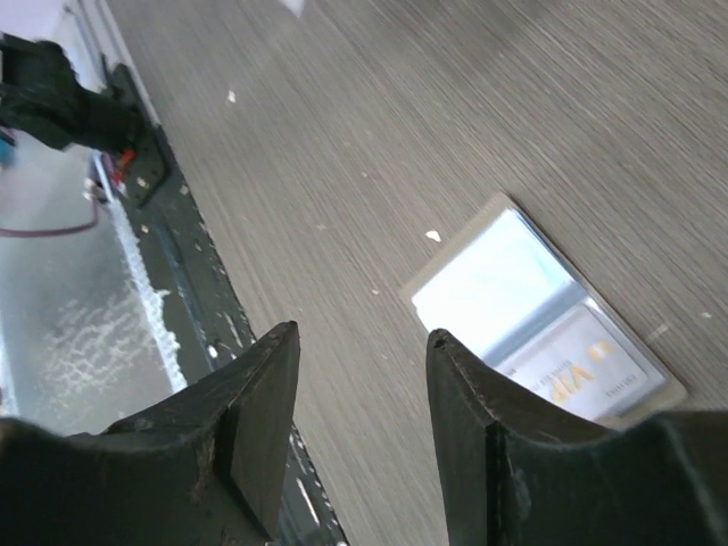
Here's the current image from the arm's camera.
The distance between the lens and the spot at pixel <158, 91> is 581 mm.
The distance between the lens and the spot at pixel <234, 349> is 463 mm.
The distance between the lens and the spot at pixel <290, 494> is 406 mm.
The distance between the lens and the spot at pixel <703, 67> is 267 mm.
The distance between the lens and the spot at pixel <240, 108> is 492 mm.
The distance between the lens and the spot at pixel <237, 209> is 479 mm.
